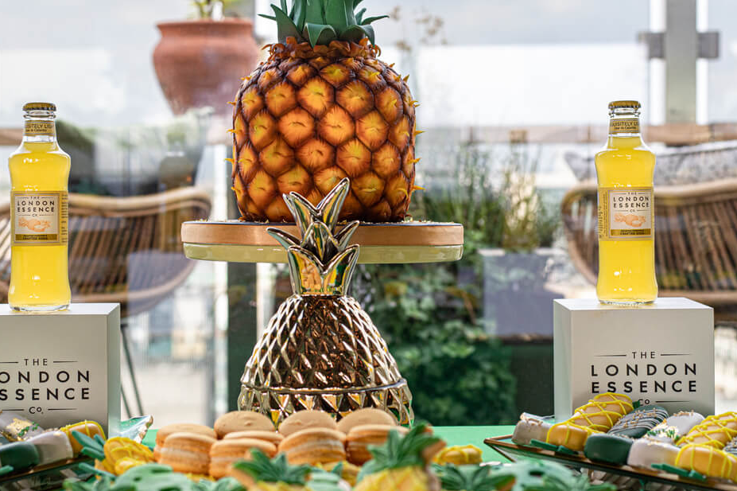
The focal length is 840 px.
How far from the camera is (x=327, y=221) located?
2.75 ft

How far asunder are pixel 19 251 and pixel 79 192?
151cm

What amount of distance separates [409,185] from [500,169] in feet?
4.57

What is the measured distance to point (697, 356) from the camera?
98 cm

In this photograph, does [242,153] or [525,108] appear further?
[525,108]

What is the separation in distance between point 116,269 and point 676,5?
71.5 inches

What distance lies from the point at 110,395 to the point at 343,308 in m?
0.29

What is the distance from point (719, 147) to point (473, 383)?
3.23 ft

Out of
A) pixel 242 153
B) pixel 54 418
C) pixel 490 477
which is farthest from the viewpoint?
pixel 242 153

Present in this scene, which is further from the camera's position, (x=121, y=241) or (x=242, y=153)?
(x=121, y=241)

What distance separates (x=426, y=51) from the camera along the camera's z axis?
2.48m

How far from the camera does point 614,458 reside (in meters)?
0.76

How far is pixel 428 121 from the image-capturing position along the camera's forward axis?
2.46 metres

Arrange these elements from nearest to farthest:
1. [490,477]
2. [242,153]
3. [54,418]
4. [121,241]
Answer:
[490,477] < [54,418] < [242,153] < [121,241]

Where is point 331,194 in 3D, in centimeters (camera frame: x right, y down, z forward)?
(-4, -5, 83)

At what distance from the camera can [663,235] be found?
8.18ft

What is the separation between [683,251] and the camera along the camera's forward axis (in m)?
2.47

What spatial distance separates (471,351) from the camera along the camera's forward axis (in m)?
2.51

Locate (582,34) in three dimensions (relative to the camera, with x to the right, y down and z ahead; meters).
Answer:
(0.63, -0.62, 2.51)

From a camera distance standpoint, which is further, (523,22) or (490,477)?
(523,22)

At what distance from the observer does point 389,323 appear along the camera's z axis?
2.46m

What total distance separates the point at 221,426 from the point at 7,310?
0.37 meters

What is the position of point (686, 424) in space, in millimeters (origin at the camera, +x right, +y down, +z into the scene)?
(311, 175, 849)
